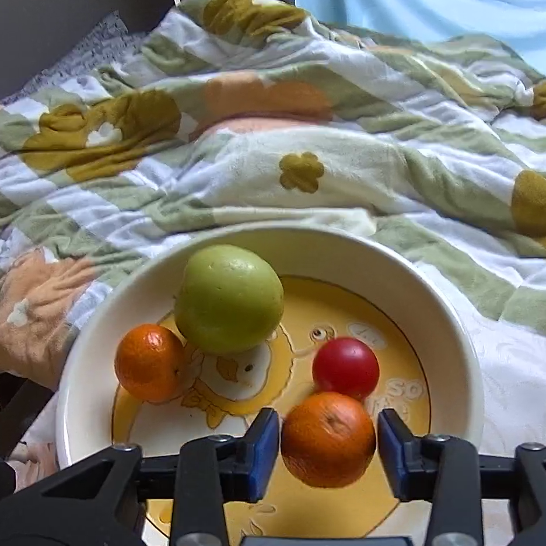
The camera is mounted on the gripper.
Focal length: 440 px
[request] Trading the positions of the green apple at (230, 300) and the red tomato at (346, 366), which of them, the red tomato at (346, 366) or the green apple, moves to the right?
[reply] the green apple
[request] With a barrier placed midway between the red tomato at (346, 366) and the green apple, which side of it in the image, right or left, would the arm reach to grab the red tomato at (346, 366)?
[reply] right
